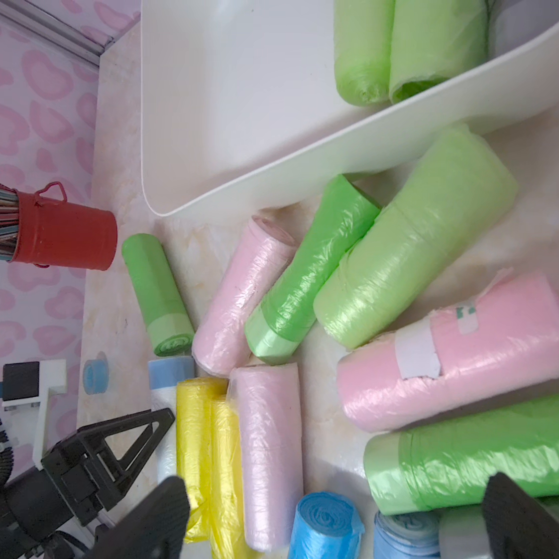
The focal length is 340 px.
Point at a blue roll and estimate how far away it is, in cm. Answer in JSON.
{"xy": [328, 526], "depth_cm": 24.1}
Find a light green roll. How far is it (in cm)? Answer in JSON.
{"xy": [439, 42], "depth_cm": 17.9}
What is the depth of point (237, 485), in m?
0.286
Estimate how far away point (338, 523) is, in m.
0.244
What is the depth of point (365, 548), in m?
0.254
